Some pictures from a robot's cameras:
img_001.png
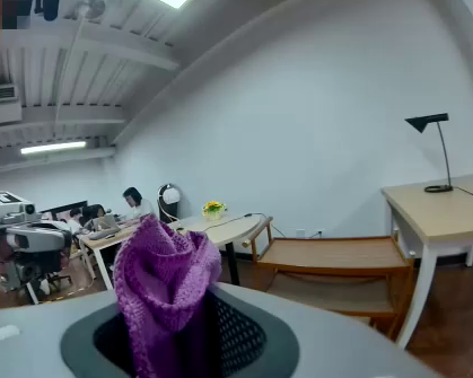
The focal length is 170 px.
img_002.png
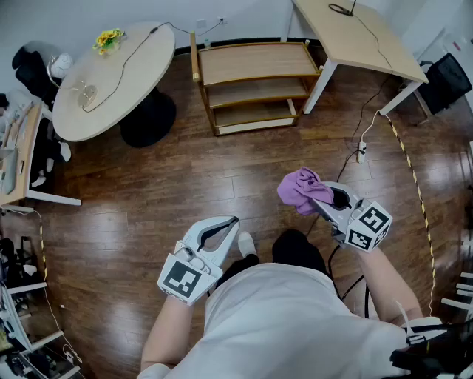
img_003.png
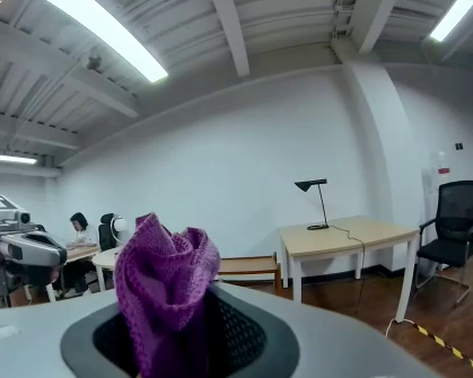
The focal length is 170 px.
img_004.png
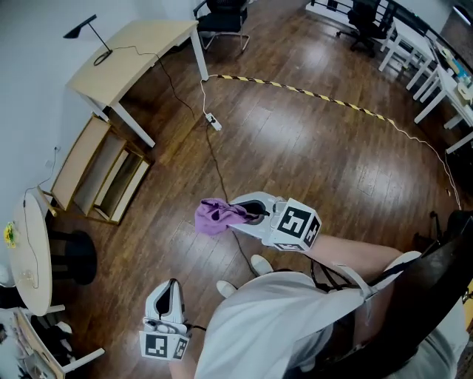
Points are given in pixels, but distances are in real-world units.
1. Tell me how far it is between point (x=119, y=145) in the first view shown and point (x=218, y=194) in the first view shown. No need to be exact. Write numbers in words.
two hundred eighty-seven centimetres
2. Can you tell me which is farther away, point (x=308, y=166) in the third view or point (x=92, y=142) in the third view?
point (x=92, y=142) in the third view
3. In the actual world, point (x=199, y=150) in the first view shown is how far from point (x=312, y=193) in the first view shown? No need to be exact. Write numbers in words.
one hundred thirty-seven centimetres
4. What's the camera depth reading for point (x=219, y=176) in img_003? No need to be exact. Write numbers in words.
two hundred seven centimetres
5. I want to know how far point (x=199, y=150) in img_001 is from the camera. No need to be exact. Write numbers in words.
two hundred eleven centimetres
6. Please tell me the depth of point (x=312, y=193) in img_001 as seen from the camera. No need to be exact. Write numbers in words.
one hundred fifty-five centimetres
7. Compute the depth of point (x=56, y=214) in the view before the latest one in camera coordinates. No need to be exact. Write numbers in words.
two hundred sixty-eight centimetres
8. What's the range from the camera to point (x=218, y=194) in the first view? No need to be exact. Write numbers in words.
two hundred nine centimetres
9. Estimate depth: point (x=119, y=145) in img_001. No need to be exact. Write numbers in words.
three hundred twenty-one centimetres
